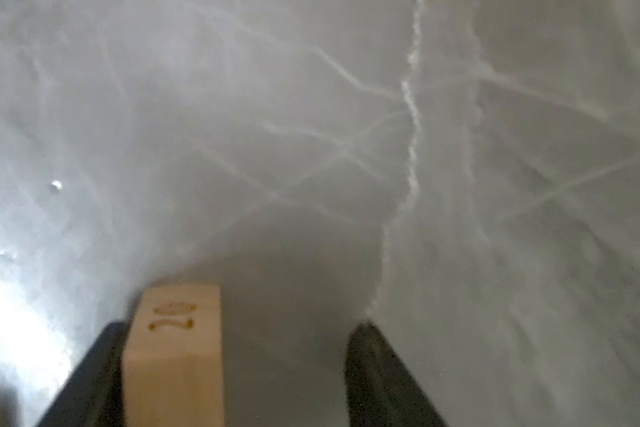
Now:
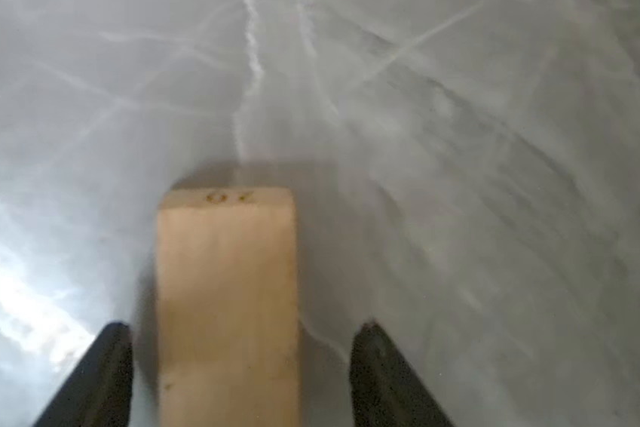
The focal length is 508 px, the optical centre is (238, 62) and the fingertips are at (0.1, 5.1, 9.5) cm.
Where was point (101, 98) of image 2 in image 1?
[252, 188]
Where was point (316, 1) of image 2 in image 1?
[481, 126]
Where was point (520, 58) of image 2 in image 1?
out of view
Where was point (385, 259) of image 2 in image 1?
[511, 395]
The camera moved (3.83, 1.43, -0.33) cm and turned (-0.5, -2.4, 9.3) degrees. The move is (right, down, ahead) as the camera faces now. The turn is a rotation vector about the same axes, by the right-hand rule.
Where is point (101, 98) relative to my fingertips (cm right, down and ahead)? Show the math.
In image 1: (252, 188)
Lens distortion: small
With the camera's turn undone = (252, 188) rotated by (0.5, 2.4, -9.3) degrees = (293, 178)
Shift in x = 293 - 101 = 192 px
Pixels from centre = 293 - 238 = 55 px
Depth = (focal length * move right - pixels from centre * move ahead) / shift = (508 * 3.83 - 55 * (-0.33)) / 192 = (1945.64 - (-18.15)) / 192 = 1963.79 / 192 = 10.2 cm
Right of the camera = (x - centre x) * depth / focal length = (101 - 238) * 10.2 / 508 = -2.8 cm
Down from the camera = (y - centre y) * depth / focal length = (98 - 62) * 10.2 / 508 = 0.7 cm
From the fingertips = (right, down, depth) - fingertips = (-2.8, 0.7, 10.2) - (0.1, 5.1, 9.5) = (-2.9, -4.4, 0.7) cm
Would closing now pinch that exact spot? no
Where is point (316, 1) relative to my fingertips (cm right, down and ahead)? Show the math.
In image 1: (481, 126)
Lens distortion: small
With the camera's turn undone = (481, 126) rotated by (0.5, 2.4, -9.3) degrees = (514, 80)
Shift in x = 514 - 316 = 198 px
Pixels from centre = 514 - 238 = 276 px
Depth = (focal length * move right - pixels from centre * move ahead) / shift = (508 * 3.83 - 276 * (-0.33)) / 198 = (1945.64 - (-91.08)) / 198 = 2036.72 / 198 = 10.3 cm
Right of the camera = (x - centre x) * depth / focal length = (316 - 238) * 10.3 / 508 = 1.6 cm
Down from the camera = (y - centre y) * depth / focal length = (1 - 62) * 10.3 / 508 = -1.2 cm
From the fingertips = (right, down, depth) - fingertips = (1.6, -1.2, 10.3) - (0.1, 5.1, 9.5) = (1.5, -6.3, 0.8) cm
Would closing now pinch that exact spot? no
